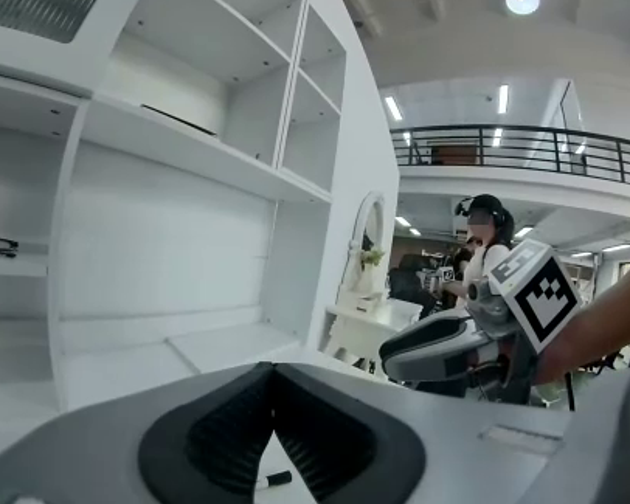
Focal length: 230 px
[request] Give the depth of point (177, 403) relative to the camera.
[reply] Roughly 5.7 cm from the viewpoint.
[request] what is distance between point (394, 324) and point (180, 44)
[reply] Roughly 153.7 cm.
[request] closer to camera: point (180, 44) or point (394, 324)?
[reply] Point (180, 44) is closest.
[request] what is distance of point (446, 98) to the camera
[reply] The depth is 410.3 cm.
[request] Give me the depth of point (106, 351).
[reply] It's roughly 41.8 cm from the lens.
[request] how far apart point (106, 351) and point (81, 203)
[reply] Around 37.3 cm, point to point.
